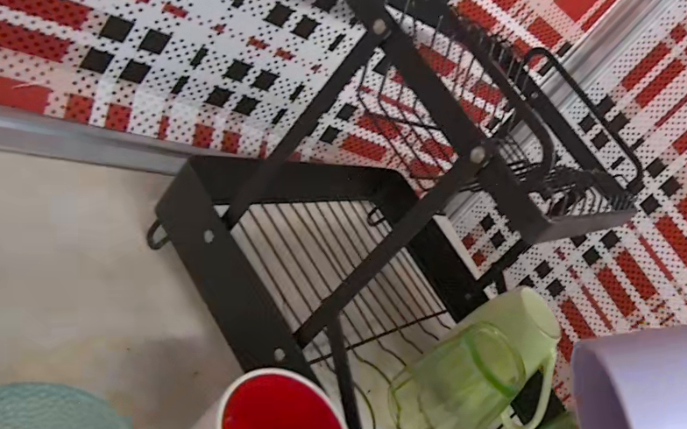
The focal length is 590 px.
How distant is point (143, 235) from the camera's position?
48.9cm

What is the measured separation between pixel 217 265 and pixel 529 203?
229mm

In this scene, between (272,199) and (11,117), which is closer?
(11,117)

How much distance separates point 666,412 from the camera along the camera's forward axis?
0.235m

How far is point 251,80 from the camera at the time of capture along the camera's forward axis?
61.9 centimetres

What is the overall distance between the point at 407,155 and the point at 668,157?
34.7 centimetres

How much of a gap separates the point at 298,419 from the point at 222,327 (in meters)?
0.096

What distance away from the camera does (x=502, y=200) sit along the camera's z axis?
1.032ft

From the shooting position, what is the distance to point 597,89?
769 millimetres

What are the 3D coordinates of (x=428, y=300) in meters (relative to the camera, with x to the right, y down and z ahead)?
(0.100, 0.092, 0.660)

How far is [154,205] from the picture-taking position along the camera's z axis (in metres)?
0.517

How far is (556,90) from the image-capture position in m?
0.786

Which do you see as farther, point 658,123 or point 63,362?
point 658,123

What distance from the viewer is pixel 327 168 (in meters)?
0.589

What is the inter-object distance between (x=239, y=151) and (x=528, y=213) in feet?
1.382

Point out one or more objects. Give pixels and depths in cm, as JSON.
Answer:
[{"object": "pale-green mug", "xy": [518, 320], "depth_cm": 50.9}, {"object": "green tumbler", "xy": [454, 400], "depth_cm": 45.0}, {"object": "lavender cup", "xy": [676, 420], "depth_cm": 23.4}]

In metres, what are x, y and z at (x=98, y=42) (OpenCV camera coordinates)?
(-0.183, -0.125, 0.525)

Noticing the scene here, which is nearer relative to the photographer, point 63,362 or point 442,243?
point 63,362
